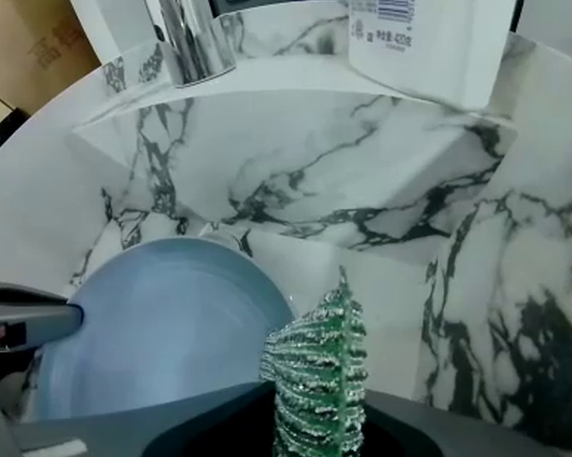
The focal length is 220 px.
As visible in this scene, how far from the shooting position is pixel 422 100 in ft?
0.278

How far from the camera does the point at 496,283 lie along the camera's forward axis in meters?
0.071

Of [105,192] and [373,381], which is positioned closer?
[373,381]

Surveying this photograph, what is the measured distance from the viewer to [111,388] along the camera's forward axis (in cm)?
13.1

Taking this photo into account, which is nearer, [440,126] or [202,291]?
[440,126]

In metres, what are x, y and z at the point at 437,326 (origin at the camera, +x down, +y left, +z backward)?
(0.059, -0.097, -0.114)

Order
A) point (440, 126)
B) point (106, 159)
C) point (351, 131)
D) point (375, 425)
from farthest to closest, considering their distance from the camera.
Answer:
point (106, 159) → point (351, 131) → point (440, 126) → point (375, 425)

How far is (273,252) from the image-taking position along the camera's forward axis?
203mm

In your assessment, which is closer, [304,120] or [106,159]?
[304,120]

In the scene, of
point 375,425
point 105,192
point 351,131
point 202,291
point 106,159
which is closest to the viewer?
point 375,425

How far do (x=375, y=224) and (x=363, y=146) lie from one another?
0.207 ft

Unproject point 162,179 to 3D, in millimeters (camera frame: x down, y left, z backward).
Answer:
(-51, 118, -205)

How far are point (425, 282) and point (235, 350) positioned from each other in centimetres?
16.2

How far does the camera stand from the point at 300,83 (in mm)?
107

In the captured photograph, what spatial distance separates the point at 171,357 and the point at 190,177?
5.90 inches

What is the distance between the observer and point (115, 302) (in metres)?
0.175

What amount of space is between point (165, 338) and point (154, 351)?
1.5cm

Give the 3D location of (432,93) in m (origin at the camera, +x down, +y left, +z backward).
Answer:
(-0.061, -0.061, -0.080)

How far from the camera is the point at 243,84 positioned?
12.0cm

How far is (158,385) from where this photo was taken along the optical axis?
5.17 inches

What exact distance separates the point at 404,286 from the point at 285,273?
0.101 meters

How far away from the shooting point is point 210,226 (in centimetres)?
23.7

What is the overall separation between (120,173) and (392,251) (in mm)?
288
